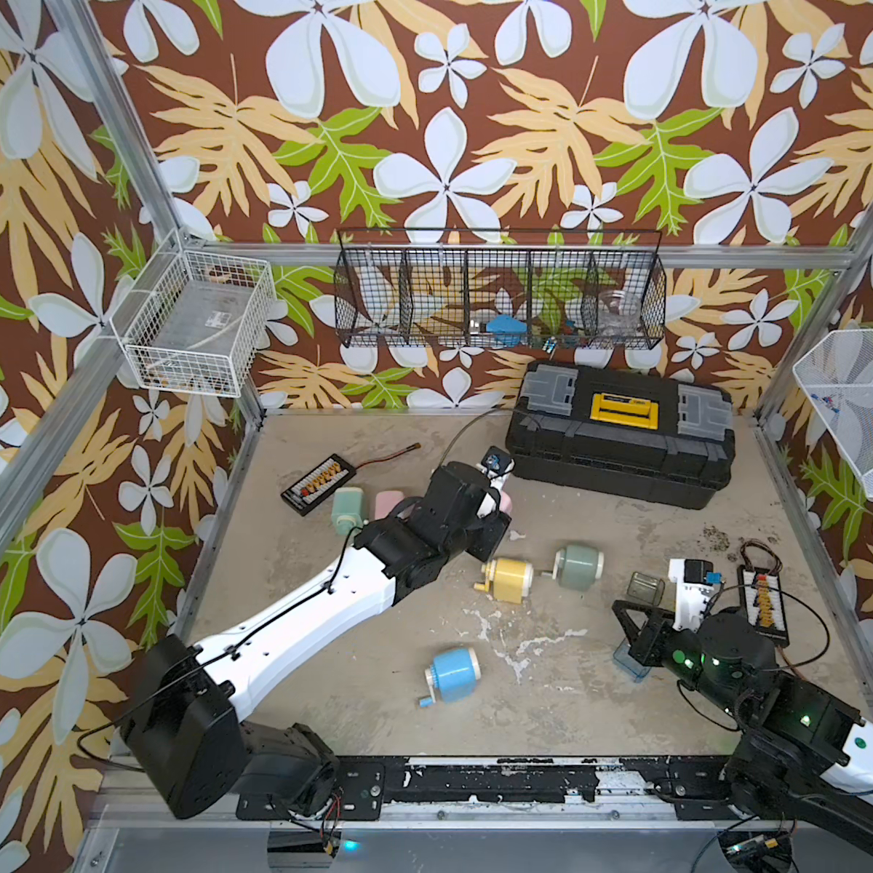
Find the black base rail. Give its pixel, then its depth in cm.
(366, 786), 75.8 cm
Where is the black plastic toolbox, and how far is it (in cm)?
(661, 436), 94.6 cm
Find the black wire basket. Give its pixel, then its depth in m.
(445, 287), 1.000 m
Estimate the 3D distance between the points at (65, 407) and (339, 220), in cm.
51.0
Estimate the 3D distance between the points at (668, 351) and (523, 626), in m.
0.659
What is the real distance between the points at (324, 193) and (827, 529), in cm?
111.9
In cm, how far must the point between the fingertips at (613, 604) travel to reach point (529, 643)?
20.1
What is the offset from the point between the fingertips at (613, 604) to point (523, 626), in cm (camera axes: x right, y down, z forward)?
-11.6, 7.8, 15.5
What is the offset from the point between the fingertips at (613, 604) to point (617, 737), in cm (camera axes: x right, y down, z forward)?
1.8, 21.5, 5.3
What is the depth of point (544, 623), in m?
0.918
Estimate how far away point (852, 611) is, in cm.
97.5
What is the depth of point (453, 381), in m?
1.206
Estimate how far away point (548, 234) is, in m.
0.938
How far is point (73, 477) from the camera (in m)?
0.710
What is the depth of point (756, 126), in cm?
80.3
